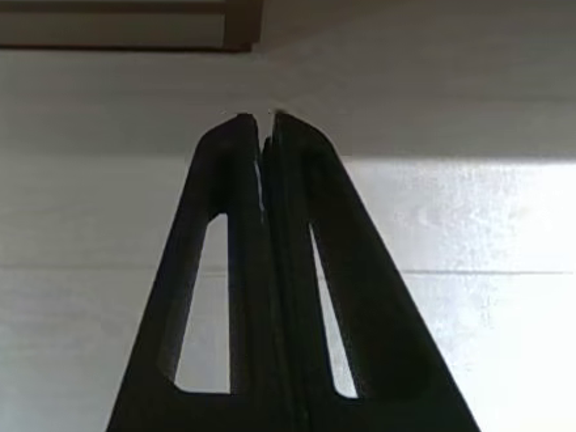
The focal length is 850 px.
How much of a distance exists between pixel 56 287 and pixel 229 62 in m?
0.30

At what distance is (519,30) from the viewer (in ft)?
3.07

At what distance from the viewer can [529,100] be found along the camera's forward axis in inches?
35.24

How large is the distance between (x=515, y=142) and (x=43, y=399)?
20.17 inches

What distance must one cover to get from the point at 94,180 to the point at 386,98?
1.004 feet

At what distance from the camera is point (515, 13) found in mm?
944

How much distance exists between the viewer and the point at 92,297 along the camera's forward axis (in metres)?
0.75

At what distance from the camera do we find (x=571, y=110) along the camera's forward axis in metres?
0.89

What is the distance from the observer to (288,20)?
0.91 m

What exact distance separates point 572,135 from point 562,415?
284 millimetres

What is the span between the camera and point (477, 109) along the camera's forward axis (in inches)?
34.78

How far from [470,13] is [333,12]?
0.15 metres

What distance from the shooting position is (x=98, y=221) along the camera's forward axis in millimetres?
783

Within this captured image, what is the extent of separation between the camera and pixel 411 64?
2.951ft

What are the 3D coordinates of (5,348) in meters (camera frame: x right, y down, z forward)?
(-0.244, 0.115, 0.717)

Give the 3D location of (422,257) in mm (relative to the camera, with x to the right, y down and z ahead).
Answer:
(120, 36, 802)

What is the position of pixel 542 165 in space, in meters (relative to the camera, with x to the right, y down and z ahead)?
(0.244, -0.051, 0.860)
